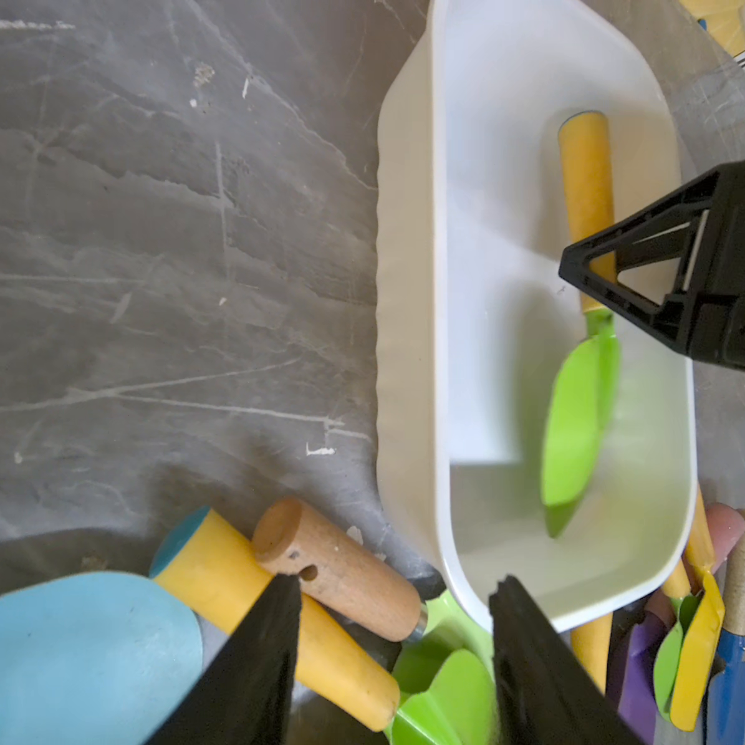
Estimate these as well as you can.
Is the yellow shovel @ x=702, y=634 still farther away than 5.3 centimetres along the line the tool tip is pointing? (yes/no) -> Yes
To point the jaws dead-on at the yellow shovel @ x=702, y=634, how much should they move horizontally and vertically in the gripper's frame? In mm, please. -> Right: 210 millimetres and down: 187 millimetres
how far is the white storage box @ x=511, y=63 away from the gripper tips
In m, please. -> 0.23 metres
